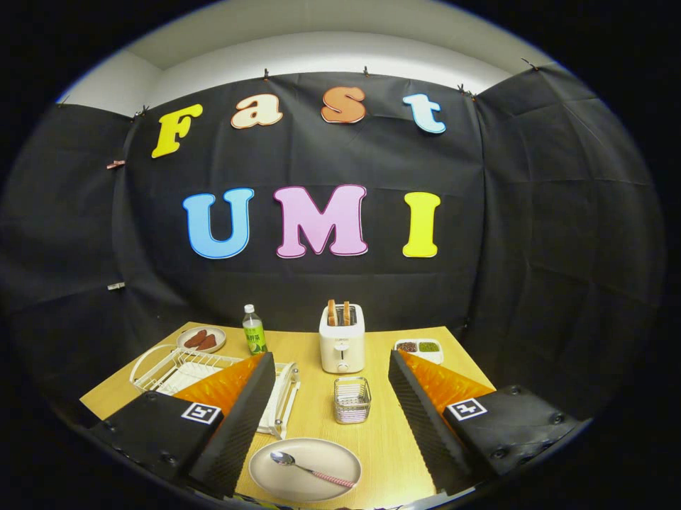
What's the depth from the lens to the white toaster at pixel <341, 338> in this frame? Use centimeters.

Close to 54.2cm.

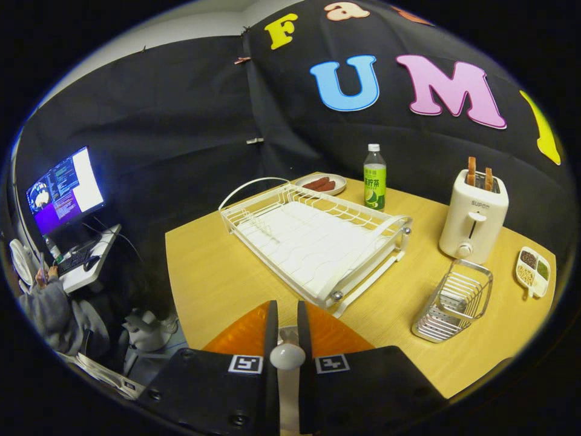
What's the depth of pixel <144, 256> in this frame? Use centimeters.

Close to 83.6cm.

